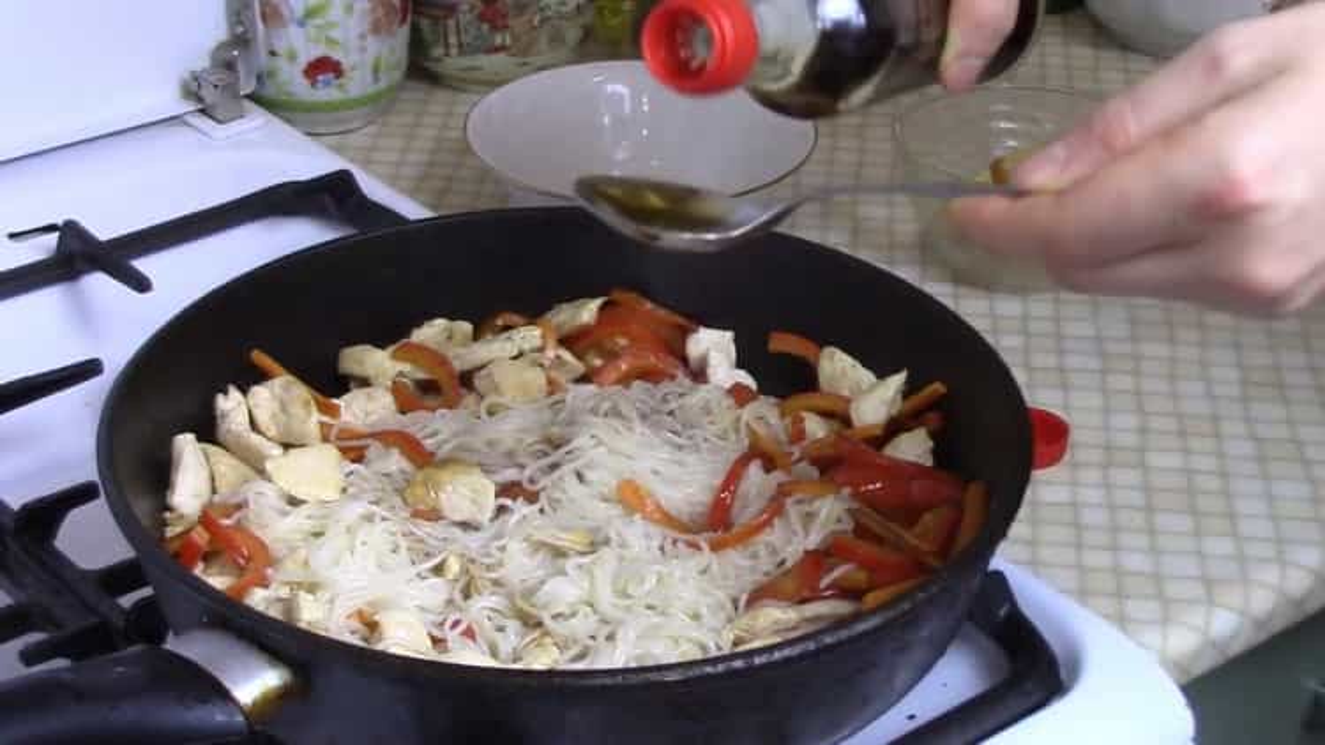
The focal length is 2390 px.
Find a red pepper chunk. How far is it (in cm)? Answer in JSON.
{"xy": [241, 553], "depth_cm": 66.1}
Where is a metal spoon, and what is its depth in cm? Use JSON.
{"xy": [723, 210], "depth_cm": 61.1}
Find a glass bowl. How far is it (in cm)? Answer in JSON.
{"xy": [970, 156], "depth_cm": 92.6}
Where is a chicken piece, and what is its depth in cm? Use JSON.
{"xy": [787, 618], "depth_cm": 64.1}
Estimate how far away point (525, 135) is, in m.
0.914
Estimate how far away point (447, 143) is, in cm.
96.5
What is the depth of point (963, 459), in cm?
70.0
